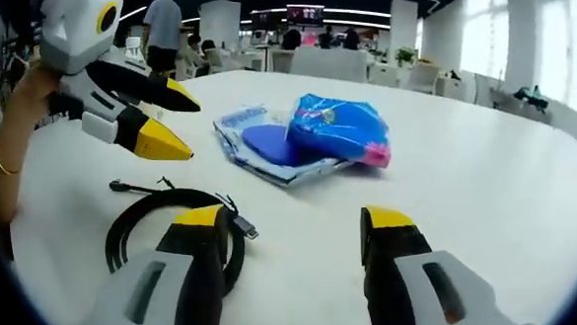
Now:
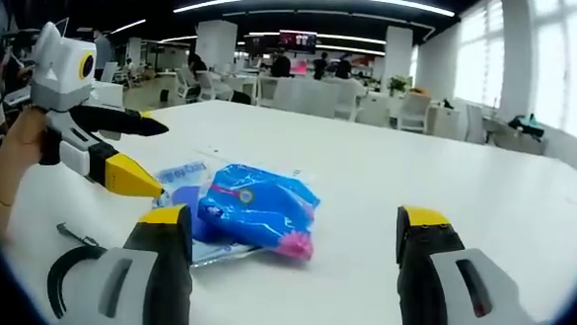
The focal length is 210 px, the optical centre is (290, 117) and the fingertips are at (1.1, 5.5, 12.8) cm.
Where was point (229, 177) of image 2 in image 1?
[310, 103]
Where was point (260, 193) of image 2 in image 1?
[341, 112]
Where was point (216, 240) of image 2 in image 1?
[304, 161]
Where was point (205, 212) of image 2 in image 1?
[297, 131]
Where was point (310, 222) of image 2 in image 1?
[387, 132]
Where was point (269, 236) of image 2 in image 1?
[355, 146]
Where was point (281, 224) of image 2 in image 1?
[363, 137]
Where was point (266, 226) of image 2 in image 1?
[350, 140]
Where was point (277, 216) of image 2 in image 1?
[358, 130]
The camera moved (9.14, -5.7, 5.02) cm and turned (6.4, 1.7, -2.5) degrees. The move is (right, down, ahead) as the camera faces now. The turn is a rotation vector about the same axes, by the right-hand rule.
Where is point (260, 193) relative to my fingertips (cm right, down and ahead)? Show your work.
Same point in image 1: (341, 112)
Lens distortion: small
With the camera's turn undone = (341, 112) rotated by (-6.4, -1.7, 2.5) degrees = (334, 138)
Shift in x = 334 - 260 = 74 px
Pixels from centre = 334 - 290 = 44 px
Depth = (focal length * move right - pixels from centre * move ahead) / shift = (210 * 9.14 - 44 * 5.02) / 74 = (1919.4 - 220.88) / 74 = 1698.52 / 74 = 23.0 cm
Right of the camera ≈ -3.4 cm
Down from the camera ≈ 8.8 cm
Offset = (right, down, depth) - fingertips = (-3.4, 8.8, 23.0) - (1.1, 5.5, 12.8) = (-4.5, 3.3, 10.2) cm
If I closed now, would that point be between the fingertips? no
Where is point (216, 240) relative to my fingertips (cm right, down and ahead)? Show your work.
Same point in image 1: (304, 161)
Lens distortion: too large to triangulate
Depth ≈ 19.9 cm
Right of the camera ≈ -8.4 cm
Down from the camera ≈ 14.1 cm
Offset = (right, down, depth) - fingertips = (-8.4, 14.1, 19.9) - (1.1, 5.5, 12.8) = (-9.5, 8.6, 7.1) cm
If I closed now, would that point be between the fingertips? no
